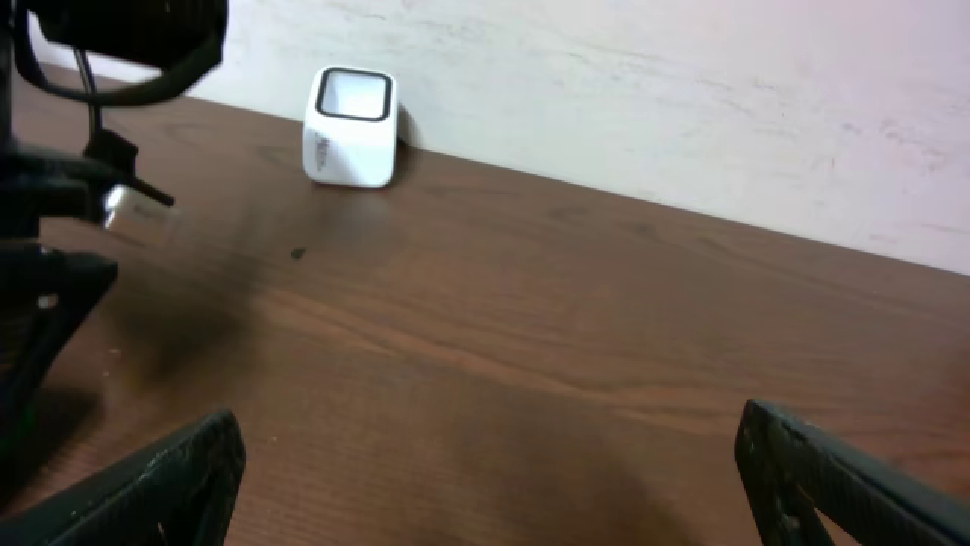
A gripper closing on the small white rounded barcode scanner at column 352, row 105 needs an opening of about 8.4 cm.
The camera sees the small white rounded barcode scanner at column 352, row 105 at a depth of 49.3 cm.
